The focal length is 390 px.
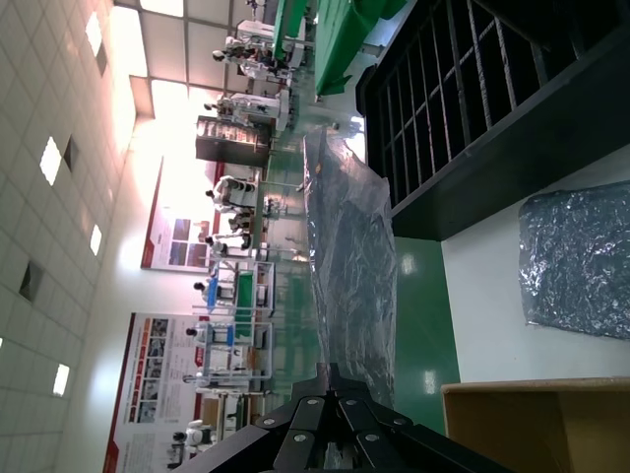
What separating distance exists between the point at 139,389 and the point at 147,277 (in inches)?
83.43

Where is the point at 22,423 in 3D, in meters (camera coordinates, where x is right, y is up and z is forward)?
(-4.055, -2.632, 5.341)

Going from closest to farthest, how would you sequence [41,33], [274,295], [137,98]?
[41,33] → [274,295] → [137,98]

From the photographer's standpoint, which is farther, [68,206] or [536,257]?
[68,206]

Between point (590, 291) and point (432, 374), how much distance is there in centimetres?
178.6

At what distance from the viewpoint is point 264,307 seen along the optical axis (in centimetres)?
679.5

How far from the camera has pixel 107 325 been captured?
733.7cm

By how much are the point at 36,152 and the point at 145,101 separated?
4183mm

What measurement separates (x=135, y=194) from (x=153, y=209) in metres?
0.525

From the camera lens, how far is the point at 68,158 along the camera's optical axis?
5.960 meters

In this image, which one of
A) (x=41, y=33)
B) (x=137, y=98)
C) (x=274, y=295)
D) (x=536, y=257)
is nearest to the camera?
(x=536, y=257)

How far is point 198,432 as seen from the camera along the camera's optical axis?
6203 millimetres

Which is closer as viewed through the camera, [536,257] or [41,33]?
[536,257]

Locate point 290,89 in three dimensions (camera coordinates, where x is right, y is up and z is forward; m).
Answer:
(-0.372, 2.524, 6.695)

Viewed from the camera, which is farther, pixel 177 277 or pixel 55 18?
pixel 177 277

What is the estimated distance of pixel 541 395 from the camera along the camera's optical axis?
0.451 meters

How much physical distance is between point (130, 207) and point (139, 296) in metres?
1.948

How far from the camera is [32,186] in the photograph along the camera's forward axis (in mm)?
5067

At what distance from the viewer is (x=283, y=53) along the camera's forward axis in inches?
225.61

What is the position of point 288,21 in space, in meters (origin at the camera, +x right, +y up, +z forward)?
(-0.308, 2.807, 5.049)

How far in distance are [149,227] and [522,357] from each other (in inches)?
334.34

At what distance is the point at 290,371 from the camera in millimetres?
5158

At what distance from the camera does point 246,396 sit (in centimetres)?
613.4
